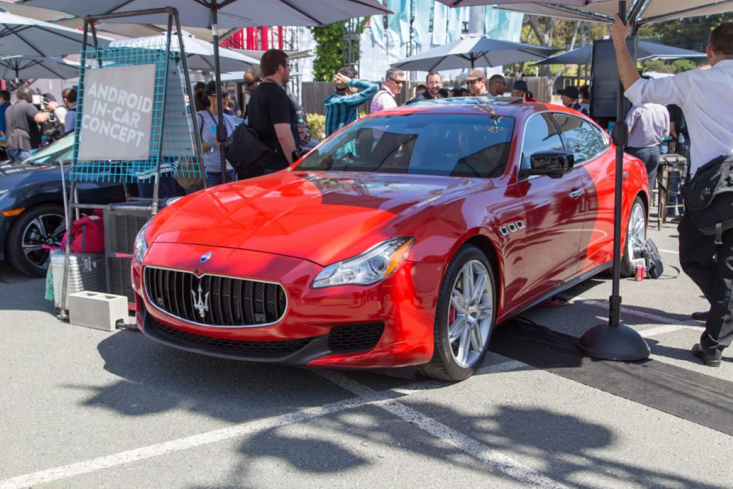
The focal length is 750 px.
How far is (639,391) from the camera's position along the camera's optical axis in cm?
409

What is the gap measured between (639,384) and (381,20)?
24.6 metres

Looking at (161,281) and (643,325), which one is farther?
(643,325)

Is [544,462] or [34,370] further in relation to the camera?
[34,370]

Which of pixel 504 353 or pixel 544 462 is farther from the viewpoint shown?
pixel 504 353

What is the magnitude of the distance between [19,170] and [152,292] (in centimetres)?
394

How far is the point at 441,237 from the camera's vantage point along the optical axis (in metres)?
3.91

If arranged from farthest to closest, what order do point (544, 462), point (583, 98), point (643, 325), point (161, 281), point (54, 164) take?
1. point (583, 98)
2. point (54, 164)
3. point (643, 325)
4. point (161, 281)
5. point (544, 462)

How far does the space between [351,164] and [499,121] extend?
3.43ft

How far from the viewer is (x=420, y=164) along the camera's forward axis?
193 inches

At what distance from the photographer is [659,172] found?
34.2 feet

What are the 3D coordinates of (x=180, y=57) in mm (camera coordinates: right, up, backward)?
(-1406, 1408, -5637)

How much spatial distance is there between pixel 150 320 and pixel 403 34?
83.8 ft

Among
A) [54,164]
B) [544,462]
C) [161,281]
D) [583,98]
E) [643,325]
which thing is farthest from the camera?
[583,98]

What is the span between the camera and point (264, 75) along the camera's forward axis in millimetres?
6582

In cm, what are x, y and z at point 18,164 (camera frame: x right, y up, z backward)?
(-355, 82, -762)

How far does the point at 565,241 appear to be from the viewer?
5.15 metres

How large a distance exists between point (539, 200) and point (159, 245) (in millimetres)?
2369

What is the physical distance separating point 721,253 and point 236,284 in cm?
291

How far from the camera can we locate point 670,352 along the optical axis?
190 inches

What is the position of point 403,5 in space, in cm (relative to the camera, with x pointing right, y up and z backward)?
(134, 865, -2708)

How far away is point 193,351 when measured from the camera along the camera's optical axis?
155 inches

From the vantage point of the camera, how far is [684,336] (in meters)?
5.21
